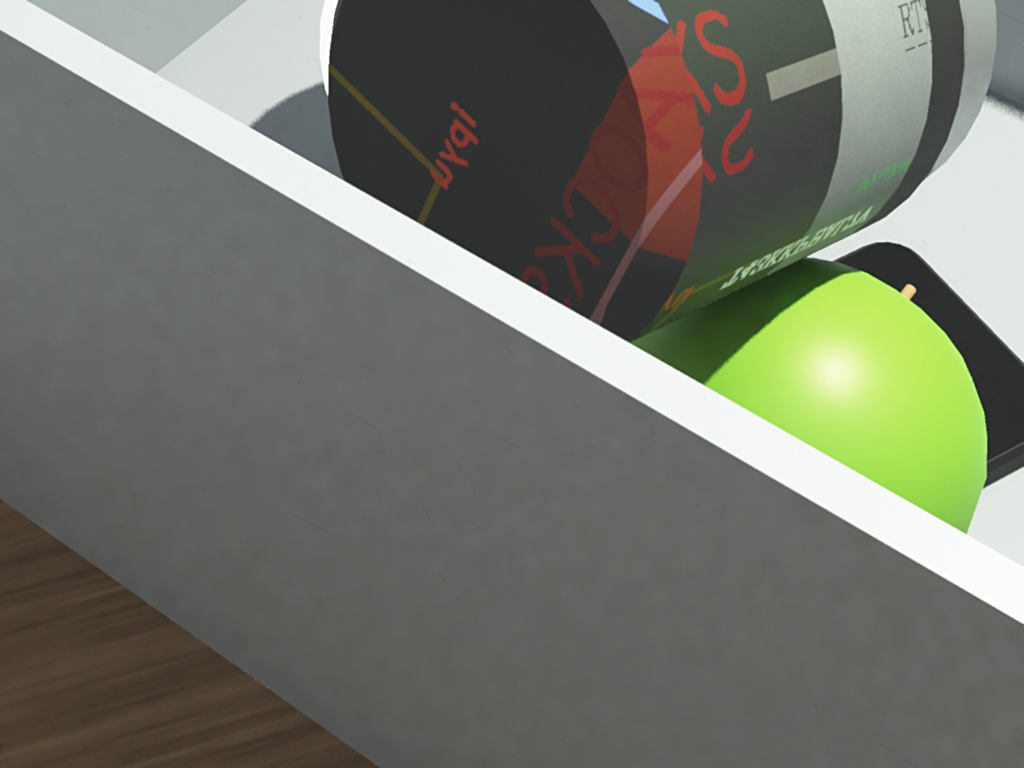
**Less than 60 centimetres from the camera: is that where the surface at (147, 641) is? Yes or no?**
Yes

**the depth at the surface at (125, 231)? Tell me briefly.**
In this image, the depth of the surface at (125, 231) is roughly 31.8 centimetres.

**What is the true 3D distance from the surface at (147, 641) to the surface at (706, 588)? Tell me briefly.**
The surface at (147, 641) and the surface at (706, 588) are 18.9 centimetres apart.

